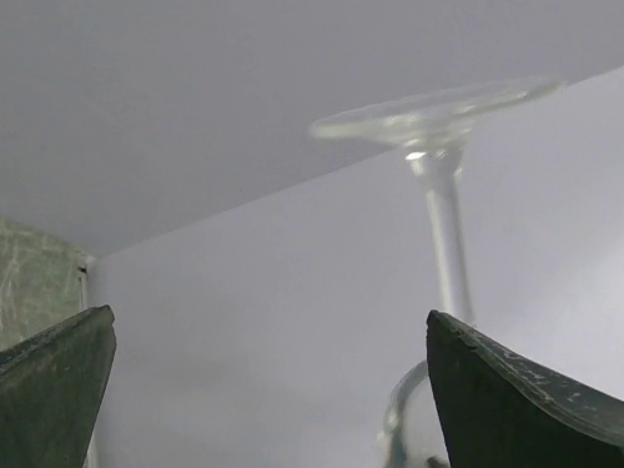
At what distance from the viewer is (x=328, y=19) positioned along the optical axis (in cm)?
54.6

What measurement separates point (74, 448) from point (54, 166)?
60.5cm

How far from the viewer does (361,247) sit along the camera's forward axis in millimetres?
751

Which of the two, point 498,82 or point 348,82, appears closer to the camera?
point 348,82

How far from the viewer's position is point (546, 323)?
646 millimetres

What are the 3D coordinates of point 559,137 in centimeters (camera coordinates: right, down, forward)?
(32.0, -12.4, 71.4)

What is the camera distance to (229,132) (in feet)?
2.200

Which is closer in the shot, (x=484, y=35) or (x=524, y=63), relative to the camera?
(x=484, y=35)

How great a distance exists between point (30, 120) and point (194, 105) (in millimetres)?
176

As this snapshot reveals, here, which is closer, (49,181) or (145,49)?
(145,49)

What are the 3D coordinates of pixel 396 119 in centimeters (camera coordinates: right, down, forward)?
(11.0, -15.1, 72.5)

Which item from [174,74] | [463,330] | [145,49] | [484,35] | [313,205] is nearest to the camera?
[463,330]

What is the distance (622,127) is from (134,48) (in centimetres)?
59.0

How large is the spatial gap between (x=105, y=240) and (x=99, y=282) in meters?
0.082

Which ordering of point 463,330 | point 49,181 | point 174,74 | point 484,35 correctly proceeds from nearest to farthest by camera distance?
point 463,330
point 174,74
point 484,35
point 49,181

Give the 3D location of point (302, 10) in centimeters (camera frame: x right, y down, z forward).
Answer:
(-1.0, -21.5, 52.8)

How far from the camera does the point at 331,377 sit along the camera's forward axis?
2.314 ft

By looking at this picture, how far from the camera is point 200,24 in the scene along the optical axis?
20.27 inches

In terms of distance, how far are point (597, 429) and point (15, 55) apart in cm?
56.1

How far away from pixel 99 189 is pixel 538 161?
0.579m

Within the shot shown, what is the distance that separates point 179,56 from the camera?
54.4cm

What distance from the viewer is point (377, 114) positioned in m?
0.704

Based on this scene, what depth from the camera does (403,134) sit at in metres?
0.759
